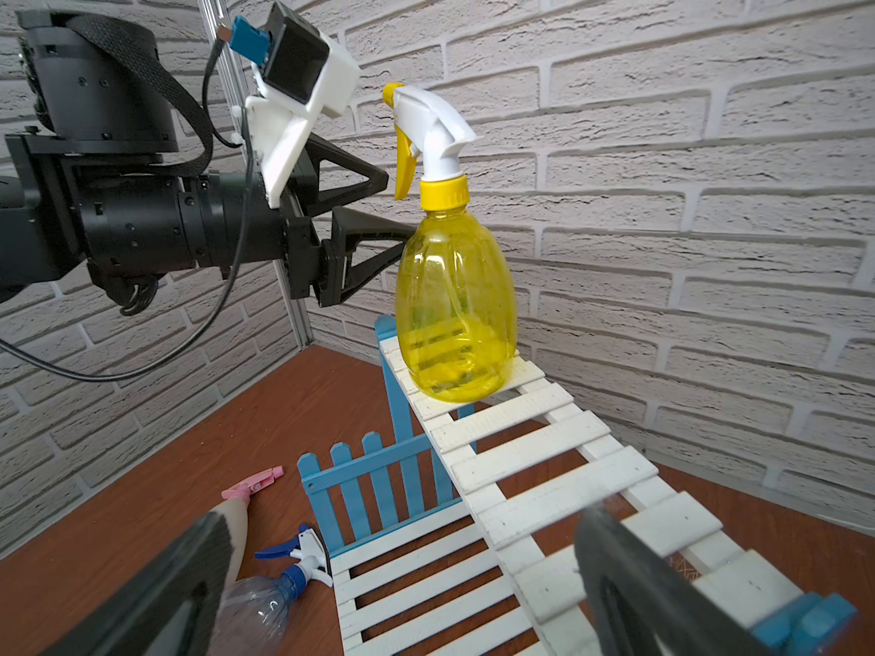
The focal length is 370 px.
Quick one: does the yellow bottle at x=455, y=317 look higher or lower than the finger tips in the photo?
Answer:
Higher
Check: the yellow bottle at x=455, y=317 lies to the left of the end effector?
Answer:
No
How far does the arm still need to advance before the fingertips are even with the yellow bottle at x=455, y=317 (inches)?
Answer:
5.9 inches
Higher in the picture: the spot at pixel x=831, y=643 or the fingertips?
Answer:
The fingertips
